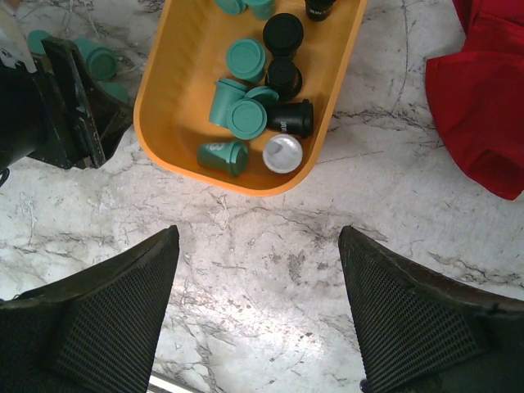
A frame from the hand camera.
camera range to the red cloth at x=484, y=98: 27.3 cm
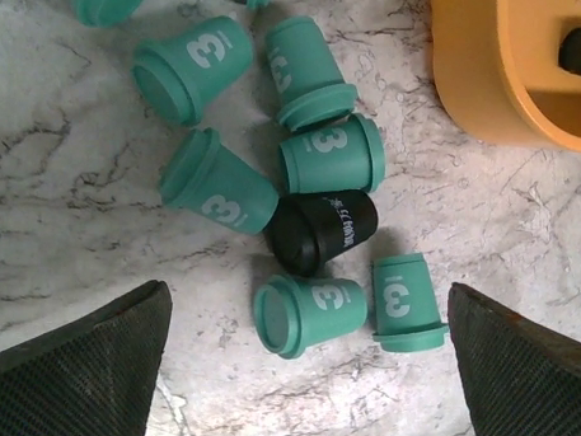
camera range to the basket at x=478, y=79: 21.4 cm
